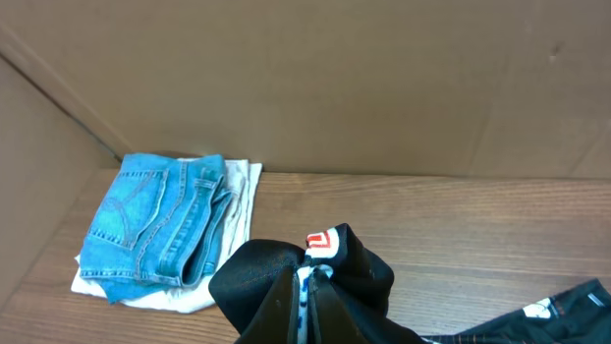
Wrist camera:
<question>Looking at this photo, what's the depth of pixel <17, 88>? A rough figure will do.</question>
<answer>approximately 22 inches</answer>
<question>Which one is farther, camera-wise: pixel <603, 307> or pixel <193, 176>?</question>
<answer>pixel <193, 176></answer>
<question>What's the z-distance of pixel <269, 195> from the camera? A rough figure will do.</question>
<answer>approximately 24 inches</answer>
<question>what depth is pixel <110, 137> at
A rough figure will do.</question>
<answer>approximately 26 inches</answer>
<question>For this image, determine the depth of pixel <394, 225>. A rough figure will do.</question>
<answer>approximately 20 inches</answer>
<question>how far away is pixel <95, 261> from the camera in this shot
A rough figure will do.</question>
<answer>approximately 20 inches</answer>
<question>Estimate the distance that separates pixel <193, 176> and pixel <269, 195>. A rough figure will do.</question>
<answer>approximately 6 inches</answer>
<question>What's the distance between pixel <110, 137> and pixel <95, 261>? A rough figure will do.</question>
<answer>approximately 11 inches</answer>
